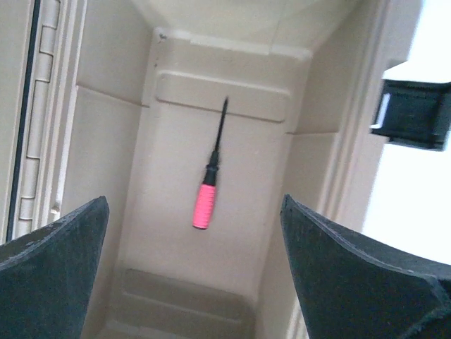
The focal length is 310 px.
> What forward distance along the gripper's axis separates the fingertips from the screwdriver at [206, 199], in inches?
5.0 inches more.
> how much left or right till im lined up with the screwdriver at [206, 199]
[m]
My estimate is 0.013 metres right.
